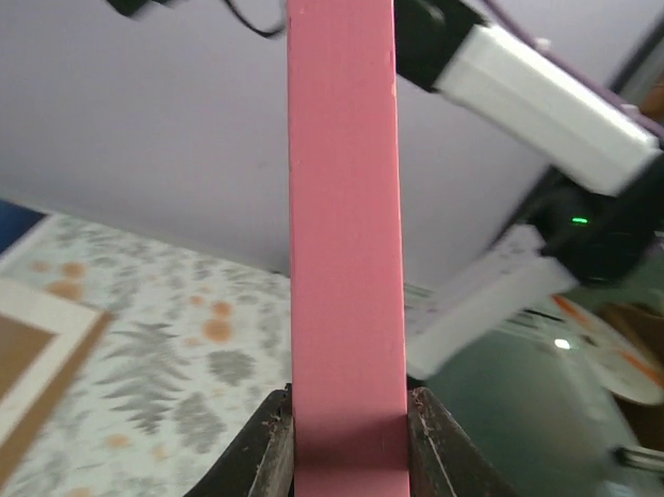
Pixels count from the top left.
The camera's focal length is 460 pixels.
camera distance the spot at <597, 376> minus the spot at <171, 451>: 409 mm.
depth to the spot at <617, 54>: 622 mm.
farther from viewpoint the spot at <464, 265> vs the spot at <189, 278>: The spot at <464, 265>.
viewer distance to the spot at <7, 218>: 628 mm.
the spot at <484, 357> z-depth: 798 mm.
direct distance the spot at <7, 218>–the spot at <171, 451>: 398 mm.
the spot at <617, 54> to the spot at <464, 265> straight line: 413 mm.
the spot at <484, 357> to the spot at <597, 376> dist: 283 mm.
